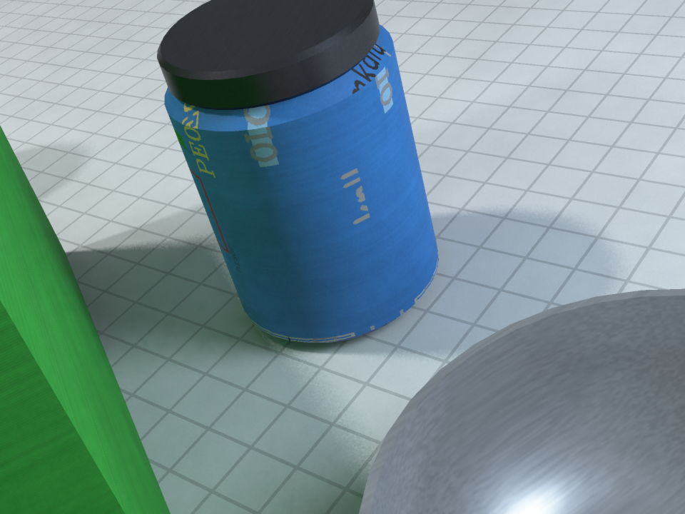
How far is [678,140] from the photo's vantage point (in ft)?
1.463

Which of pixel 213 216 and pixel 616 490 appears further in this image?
pixel 213 216

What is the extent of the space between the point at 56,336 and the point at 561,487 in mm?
161

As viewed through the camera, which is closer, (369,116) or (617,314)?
(617,314)

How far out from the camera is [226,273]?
0.445 metres

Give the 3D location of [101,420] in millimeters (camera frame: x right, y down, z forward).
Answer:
(-61, 42, 242)

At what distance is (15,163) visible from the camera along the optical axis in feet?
1.374

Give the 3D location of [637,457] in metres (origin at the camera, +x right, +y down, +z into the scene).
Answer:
(0.092, 0.063, 0.297)

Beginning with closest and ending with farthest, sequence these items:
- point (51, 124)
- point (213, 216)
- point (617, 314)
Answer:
point (617, 314) → point (213, 216) → point (51, 124)

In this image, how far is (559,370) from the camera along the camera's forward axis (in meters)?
0.299

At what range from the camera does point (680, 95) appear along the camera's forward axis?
1.562ft

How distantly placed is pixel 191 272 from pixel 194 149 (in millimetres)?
120

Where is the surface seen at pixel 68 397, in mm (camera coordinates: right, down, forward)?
(-55, 28, 192)

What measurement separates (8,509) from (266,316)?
0.208m

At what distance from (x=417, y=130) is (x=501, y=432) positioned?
24.7 cm

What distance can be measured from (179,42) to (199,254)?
140 millimetres

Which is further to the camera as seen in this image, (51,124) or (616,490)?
(51,124)

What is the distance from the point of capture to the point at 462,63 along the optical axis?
0.557m

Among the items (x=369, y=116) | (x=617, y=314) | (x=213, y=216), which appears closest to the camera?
(x=617, y=314)

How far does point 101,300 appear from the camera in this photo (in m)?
0.452

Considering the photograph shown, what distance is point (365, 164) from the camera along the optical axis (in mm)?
342

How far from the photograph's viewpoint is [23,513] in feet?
0.605

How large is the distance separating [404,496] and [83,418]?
10.4 cm
